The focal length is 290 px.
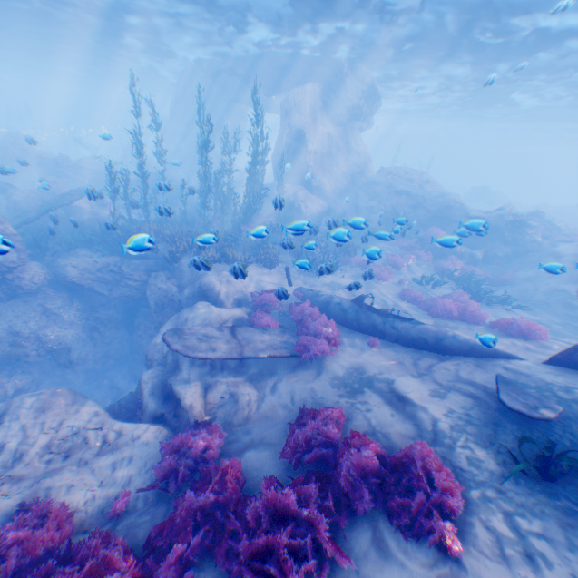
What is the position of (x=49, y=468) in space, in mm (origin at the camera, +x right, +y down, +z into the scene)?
(-4782, 3586, 5797)

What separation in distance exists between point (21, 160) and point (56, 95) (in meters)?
91.6

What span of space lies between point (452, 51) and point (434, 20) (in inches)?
188

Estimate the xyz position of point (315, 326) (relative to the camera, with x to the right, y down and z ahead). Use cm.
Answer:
(87, 122, 956)

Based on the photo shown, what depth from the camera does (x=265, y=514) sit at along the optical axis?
13.3ft

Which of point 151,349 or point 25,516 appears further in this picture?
point 151,349

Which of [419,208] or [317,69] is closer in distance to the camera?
[419,208]

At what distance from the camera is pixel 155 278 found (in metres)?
12.8

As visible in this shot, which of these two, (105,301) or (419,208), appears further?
(419,208)

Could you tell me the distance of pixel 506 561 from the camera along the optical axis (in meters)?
3.49

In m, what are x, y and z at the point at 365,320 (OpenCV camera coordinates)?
(2.66, 1.10, 10.12)

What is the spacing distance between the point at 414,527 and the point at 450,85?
33.6 meters

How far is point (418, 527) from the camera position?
3.80m

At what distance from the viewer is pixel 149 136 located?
64.9m

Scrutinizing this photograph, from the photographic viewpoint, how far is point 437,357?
8.15 meters

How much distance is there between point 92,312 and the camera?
13.5 metres

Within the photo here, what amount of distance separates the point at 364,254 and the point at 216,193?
13.5 m

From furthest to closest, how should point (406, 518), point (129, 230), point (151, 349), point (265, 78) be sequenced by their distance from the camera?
point (265, 78), point (129, 230), point (151, 349), point (406, 518)

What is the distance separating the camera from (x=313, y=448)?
4.99 m

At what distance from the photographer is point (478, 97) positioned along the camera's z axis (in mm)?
28899

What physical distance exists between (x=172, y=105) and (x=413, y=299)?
3687 centimetres

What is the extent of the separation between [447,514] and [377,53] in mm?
26368

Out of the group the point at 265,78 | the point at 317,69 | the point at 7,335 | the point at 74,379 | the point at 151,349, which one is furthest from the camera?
the point at 265,78
